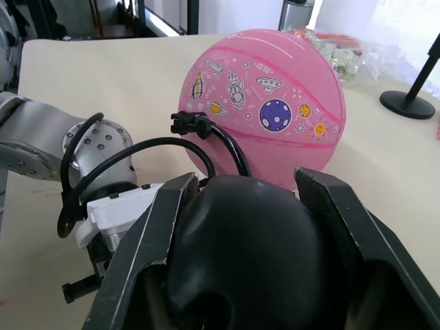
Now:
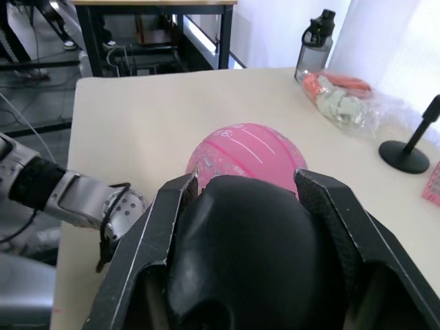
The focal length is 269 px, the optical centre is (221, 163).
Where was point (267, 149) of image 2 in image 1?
[294, 44]
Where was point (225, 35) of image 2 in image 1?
[193, 15]
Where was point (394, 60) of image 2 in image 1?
[379, 16]
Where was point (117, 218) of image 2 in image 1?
[86, 153]
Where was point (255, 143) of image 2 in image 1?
[276, 38]
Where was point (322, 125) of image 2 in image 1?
hidden
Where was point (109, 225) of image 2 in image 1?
[75, 164]
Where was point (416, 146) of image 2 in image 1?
[418, 95]
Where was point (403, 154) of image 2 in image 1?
[407, 101]
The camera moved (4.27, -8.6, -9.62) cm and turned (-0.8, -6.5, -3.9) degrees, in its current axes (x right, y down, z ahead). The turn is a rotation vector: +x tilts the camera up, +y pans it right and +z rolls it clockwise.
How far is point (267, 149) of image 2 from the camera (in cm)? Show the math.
Match in image 1: (294, 44)
Lens distortion: small
With the camera's turn undone = (294, 44) rotated by (0.8, 6.5, 3.9) degrees = (337, 41)
Parallax in y = 41 - 149 = -108 px
Pixels from centre = 41 - 163 = -122 px
Depth = (focal length * move down - pixels from centre * move ahead) / parallax = (269 * (-8.6) - (-122) * (-9.62)) / (-108) = (-2313.4 - 1173.64) / (-108) = -3487.04 / (-108) = 32.3 cm
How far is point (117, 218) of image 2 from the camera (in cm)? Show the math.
Match in image 1: (86, 153)
Lens distortion: small
With the camera's turn undone = (86, 153) rotated by (0.8, 6.5, 3.9) degrees = (123, 142)
Parallax in y = 142 - 218 = -76 px
Pixels from centre = 142 - 163 = -21 px
Depth = (focal length * move down - pixels from centre * move ahead) / parallax = (269 * (-8.6) - (-21) * (-9.62)) / (-76) = (-2313.4 - 202.02) / (-76) = -2515.42 / (-76) = 33.1 cm
